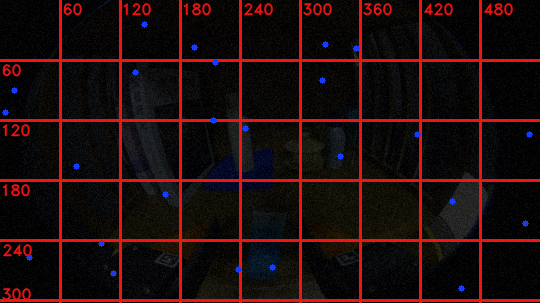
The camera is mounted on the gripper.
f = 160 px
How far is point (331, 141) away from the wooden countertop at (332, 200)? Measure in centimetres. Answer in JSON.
{"answer_cm": 13.5}

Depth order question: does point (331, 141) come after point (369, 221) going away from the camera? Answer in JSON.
{"answer": true}

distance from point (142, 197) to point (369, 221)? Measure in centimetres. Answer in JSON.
{"answer_cm": 41.7}

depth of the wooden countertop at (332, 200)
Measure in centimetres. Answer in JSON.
{"answer_cm": 24.3}

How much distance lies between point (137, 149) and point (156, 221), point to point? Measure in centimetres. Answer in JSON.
{"answer_cm": 15.5}

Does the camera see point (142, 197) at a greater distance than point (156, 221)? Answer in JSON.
{"answer": true}

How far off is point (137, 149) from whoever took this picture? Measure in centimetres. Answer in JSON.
{"answer_cm": 22.9}

